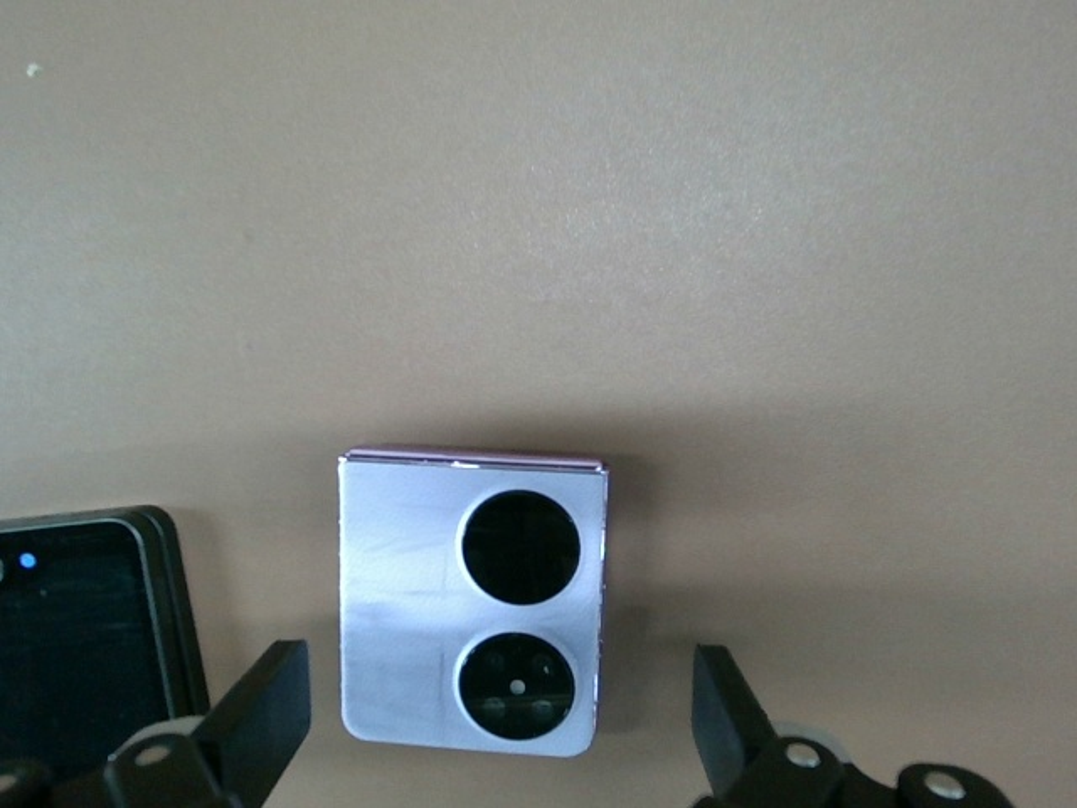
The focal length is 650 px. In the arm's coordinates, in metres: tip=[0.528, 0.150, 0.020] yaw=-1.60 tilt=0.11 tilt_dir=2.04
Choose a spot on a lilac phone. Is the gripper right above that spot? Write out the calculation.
Lilac phone: pixel (472, 600)
Where the gripper would land: (511, 629)
Gap right in the image ≈ -0.010 m
Gap up in the image ≈ 0.008 m
Image right, in the arm's axes = (cos(yaw), sin(yaw)) = (cos(-1.60), sin(-1.60)) = (-0.029, -1.000)
Image up, in the arm's axes = (-sin(yaw), cos(yaw)) = (1.000, -0.029)
Move = gap right · image right + gap up · image up = -0.010 · (-0.029, -1.000) + 0.008 · (1.000, -0.029) = (0.008, 0.010) m
Goal = tip + move = (0.528, 0.150) + (0.008, 0.010) = (0.536, 0.160) m
Length of the move = √(0.008² + 0.010²) = 0.013 m
Lined up (within 0.02 m)? 0.013 < 0.02, so yes
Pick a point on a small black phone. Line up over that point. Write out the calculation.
Small black phone: pixel (93, 615)
Where the gripper would land: (511, 629)
Gap right in the image ≈ -0.126 m
Gap up in the image ≈ 0.000 m
Image right, in the arm's axes = (cos(yaw), sin(yaw)) = (cos(-1.60), sin(-1.60)) = (-0.029, -1.000)
Image up, in the arm's axes = (-sin(yaw), cos(yaw)) = (1.000, -0.029)
Move = gap right · image right + gap up · image up = -0.126 · (-0.029, -1.000) + 0.000 · (1.000, -0.029) = (0.004, 0.126) m
Goal = tip + move = (0.528, 0.150) + (0.004, 0.126) = (0.532, 0.276) m
Length of the move = √(0.004² + 0.126²) = 0.126 m
Lined up to begin with (within 0.02 m)? 0.126 ≥ 0.02, so no
